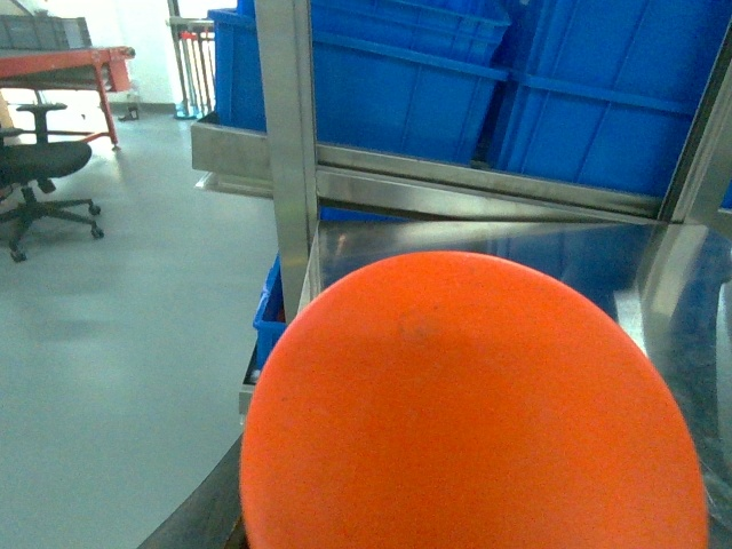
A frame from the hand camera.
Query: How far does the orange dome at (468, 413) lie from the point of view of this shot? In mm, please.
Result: 65
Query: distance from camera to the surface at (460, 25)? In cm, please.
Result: 70.1
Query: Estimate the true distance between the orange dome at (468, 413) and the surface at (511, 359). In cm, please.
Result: 1.1
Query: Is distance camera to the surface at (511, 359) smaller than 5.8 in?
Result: Yes.
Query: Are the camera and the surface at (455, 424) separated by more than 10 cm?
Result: No.
